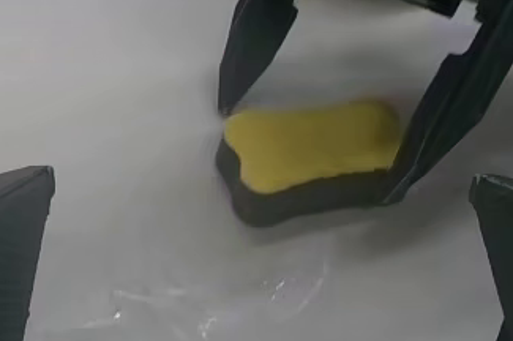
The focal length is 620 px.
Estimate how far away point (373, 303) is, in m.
0.192
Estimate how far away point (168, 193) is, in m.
0.211
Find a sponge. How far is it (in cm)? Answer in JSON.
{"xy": [291, 163], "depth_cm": 20.3}
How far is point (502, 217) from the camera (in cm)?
9.3
